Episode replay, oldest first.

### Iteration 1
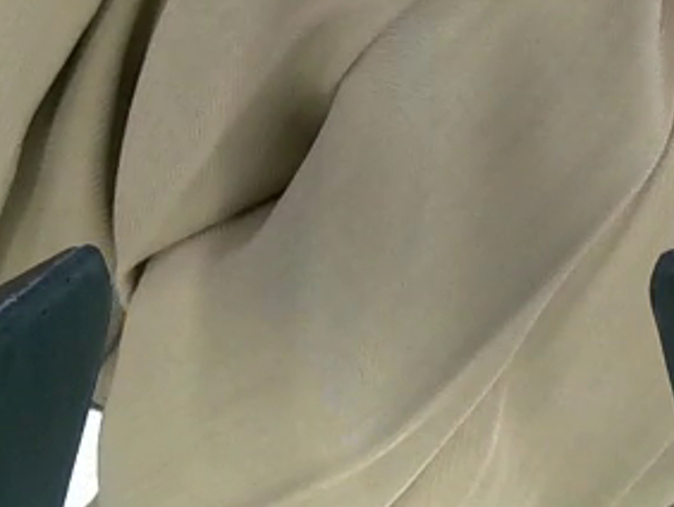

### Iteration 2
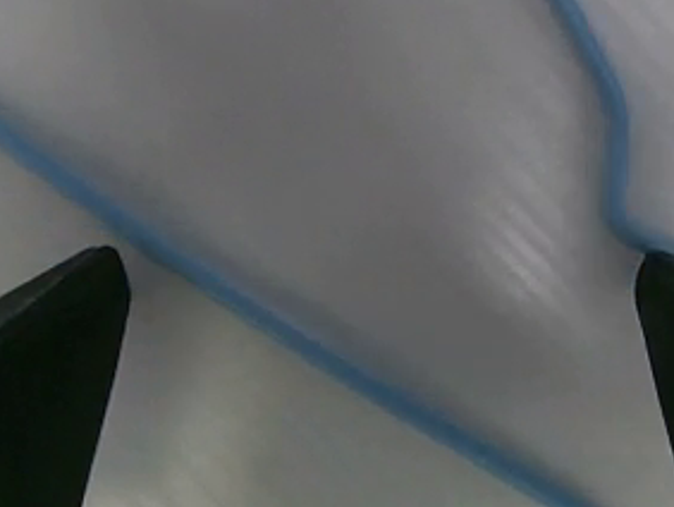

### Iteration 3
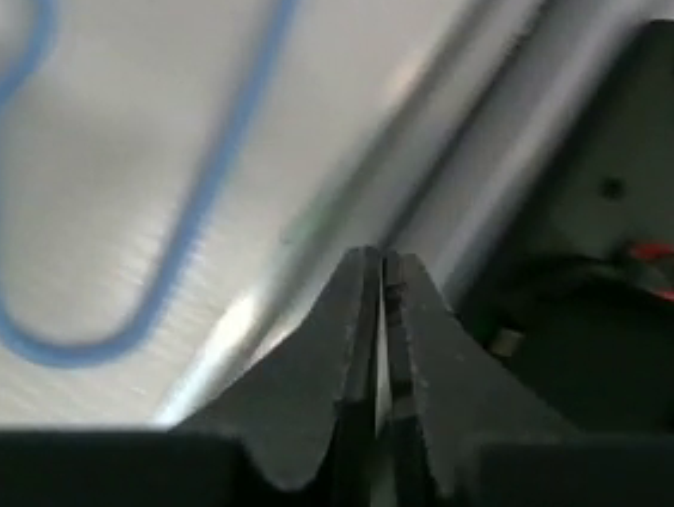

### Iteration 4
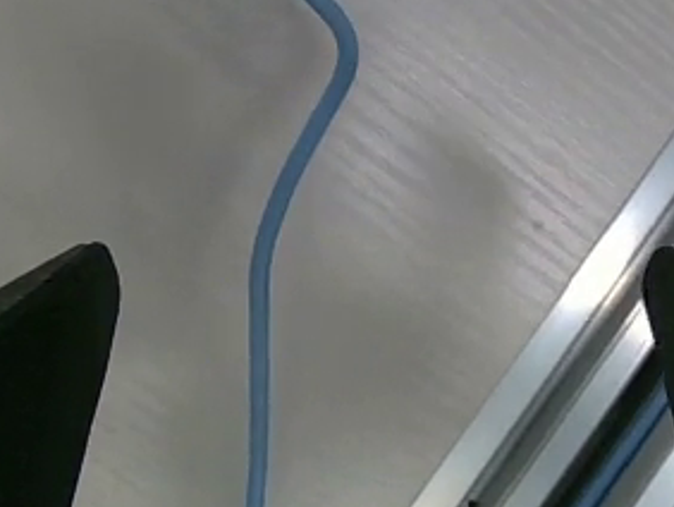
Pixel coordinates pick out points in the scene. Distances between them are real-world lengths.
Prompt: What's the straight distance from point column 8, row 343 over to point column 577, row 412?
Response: 5.6 inches

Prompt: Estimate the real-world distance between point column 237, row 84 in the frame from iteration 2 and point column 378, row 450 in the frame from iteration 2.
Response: 2.5 inches

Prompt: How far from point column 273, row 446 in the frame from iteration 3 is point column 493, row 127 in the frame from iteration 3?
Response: 6.6 inches

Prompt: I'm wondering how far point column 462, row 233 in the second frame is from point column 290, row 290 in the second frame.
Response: 1.2 inches

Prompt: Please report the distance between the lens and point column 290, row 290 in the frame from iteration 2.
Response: 6.1 inches

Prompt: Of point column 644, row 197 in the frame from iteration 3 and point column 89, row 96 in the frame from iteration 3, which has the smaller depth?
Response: point column 89, row 96 in the frame from iteration 3

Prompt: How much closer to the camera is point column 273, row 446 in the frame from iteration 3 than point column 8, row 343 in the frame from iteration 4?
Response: 1.5 inches

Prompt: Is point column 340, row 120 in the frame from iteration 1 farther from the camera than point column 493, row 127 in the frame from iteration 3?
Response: no

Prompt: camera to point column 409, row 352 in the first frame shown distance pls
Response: 8.3 inches

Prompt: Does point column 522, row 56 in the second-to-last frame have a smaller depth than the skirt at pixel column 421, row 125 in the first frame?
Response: no

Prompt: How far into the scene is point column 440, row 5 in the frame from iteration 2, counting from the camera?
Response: 5.8 inches

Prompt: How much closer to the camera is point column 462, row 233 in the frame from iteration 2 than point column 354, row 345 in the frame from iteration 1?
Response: 2.3 inches

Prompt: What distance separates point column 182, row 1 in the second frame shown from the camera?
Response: 5.8 inches

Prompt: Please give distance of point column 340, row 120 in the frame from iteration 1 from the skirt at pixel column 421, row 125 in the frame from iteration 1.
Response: 0.7 inches

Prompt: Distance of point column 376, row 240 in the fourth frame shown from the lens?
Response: 8.0 inches

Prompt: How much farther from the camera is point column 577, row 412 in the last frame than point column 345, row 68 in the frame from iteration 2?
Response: 2.7 inches

